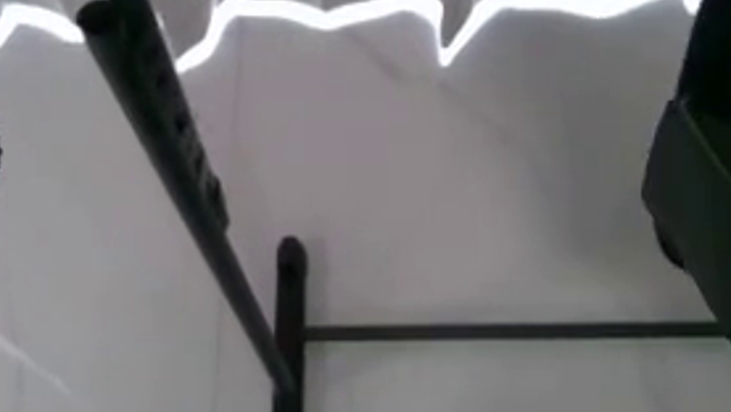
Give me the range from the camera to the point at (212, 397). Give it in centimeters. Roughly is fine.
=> 106 cm.
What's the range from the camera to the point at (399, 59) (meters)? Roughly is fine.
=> 1.26 m.
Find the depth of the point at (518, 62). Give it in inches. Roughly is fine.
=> 49 in.
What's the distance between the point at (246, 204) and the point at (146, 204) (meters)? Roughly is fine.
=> 0.14 m.
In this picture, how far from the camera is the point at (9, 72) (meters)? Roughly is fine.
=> 1.27 m.
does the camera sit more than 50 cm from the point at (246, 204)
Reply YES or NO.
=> YES.
